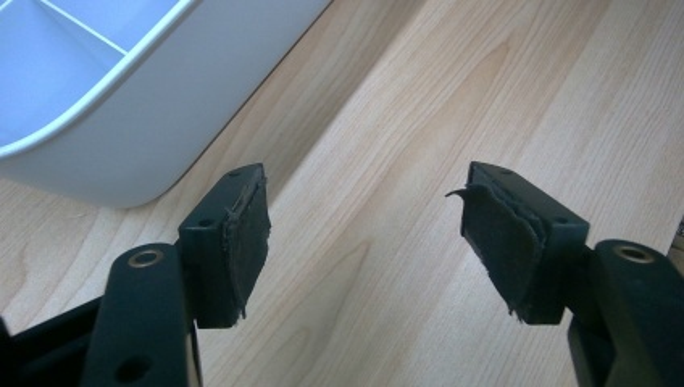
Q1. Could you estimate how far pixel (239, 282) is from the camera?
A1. It's about 8.2 centimeters away.

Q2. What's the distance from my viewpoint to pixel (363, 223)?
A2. Its depth is about 17.2 centimeters.

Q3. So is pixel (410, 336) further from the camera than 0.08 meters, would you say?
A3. Yes

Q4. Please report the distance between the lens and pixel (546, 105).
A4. Close to 19.1 centimeters.

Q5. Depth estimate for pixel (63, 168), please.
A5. It's about 11.2 centimeters away.

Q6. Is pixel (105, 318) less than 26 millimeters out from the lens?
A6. No

